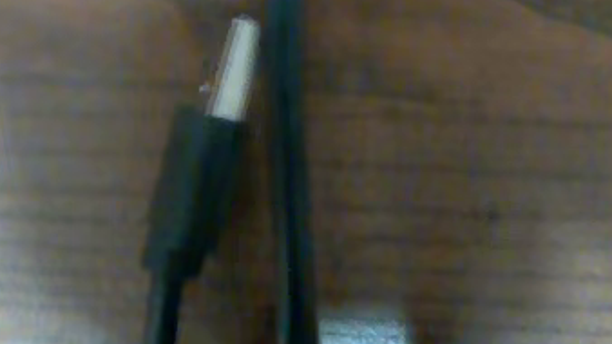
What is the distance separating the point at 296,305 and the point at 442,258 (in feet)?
0.081

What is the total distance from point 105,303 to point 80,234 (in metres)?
0.012

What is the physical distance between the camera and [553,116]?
8.8 centimetres

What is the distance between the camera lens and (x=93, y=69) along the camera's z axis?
0.287ft

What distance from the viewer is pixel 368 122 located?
0.292ft

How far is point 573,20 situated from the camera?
8.5cm

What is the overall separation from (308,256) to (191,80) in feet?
0.106

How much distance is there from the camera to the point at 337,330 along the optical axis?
96mm

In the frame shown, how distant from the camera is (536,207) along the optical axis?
0.092 m

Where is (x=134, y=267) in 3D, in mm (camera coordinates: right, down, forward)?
(-27, 15, 94)

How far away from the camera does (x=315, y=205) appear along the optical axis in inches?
3.61

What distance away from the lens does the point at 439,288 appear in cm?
9.5

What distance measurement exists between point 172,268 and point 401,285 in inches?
1.41

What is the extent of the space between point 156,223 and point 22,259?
0.072 feet

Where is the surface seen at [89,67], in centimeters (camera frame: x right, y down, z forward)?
(-3.1, -1.5, 8.7)

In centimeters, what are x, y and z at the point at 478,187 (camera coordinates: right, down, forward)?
(2.7, 0.2, 9.1)

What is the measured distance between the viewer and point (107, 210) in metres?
0.092
